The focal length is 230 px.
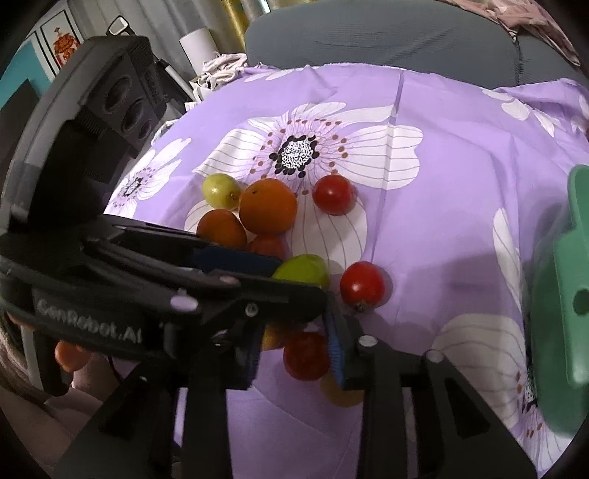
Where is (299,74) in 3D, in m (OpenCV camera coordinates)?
(0.008, -0.352, 0.385)

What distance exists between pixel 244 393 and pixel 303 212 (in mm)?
144

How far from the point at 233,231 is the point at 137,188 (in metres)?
0.289

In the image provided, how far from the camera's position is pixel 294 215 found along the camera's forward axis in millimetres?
171

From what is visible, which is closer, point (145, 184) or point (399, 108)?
point (399, 108)

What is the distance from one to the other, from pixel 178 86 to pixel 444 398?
61.96 inches

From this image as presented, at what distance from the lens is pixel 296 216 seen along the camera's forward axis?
190 mm

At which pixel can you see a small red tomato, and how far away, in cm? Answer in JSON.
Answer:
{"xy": [306, 356], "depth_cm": 10.6}

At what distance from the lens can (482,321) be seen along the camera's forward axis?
8.2 cm

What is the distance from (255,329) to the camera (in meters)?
0.082

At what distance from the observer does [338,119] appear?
0.206 metres

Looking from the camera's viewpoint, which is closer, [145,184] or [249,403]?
[249,403]

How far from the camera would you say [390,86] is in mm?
279

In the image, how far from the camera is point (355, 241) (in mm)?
162

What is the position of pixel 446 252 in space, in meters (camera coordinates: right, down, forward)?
(0.095, 0.008, 0.120)

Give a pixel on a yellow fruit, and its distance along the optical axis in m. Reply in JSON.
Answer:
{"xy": [342, 394], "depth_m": 0.093}

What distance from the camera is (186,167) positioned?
273 mm

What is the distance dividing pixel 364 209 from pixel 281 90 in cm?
32.3
